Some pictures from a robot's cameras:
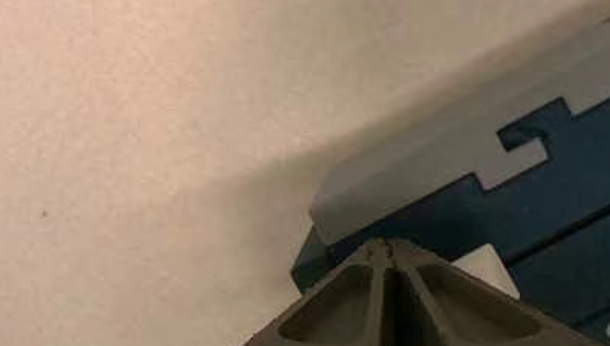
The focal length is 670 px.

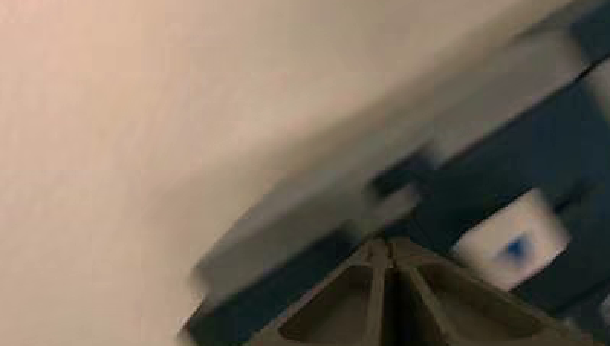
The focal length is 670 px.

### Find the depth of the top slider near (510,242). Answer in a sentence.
I'd estimate 5.6 inches.

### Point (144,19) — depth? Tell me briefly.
Approximately 9.2 inches.

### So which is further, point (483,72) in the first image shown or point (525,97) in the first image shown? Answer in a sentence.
My answer is point (483,72) in the first image shown.

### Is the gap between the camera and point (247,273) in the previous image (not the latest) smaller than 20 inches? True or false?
True

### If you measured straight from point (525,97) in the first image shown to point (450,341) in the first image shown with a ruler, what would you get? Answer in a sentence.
It comes to 2.7 inches.

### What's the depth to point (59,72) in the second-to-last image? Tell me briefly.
About 9.5 inches.

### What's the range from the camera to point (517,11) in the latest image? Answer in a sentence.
Point (517,11) in the latest image sits about 8.6 inches away.

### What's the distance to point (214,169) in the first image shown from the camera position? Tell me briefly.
Somewhere near 9.4 inches.

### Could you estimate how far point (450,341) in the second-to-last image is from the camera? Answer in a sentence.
I'd estimate 3.7 inches.

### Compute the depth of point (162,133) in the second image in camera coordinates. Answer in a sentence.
It's 9.5 inches away.

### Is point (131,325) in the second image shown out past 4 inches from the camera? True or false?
True

